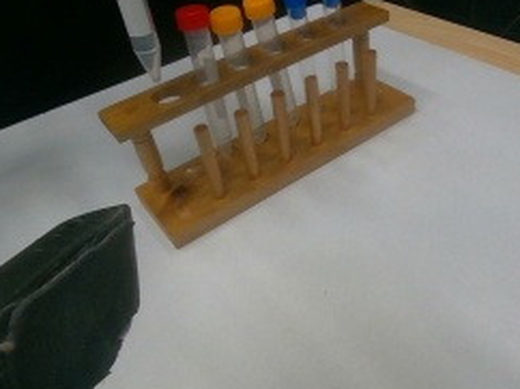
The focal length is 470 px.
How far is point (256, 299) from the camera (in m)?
0.288
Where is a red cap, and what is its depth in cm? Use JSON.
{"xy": [192, 16], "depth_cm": 29.4}
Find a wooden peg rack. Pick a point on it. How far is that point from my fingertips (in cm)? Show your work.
Where the fingertips would meet: pixel (349, 224), depth: about 11.2 cm
Wooden peg rack: pixel (194, 194), depth: about 34.4 cm
Forward = object depth - fingertip depth = 34.4 - 11.2 = 23.2 cm
Right of the fingertips: about -9.6 cm
Down from the fingertips: about -0.8 cm
Total distance = sqrt(forward^2 + right^2 + down^2) = sqrt(23.2^2 + (-9.6)^2 + (-0.8)^2) = 25.1 cm
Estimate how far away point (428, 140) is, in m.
0.390
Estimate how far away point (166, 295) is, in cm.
29.6
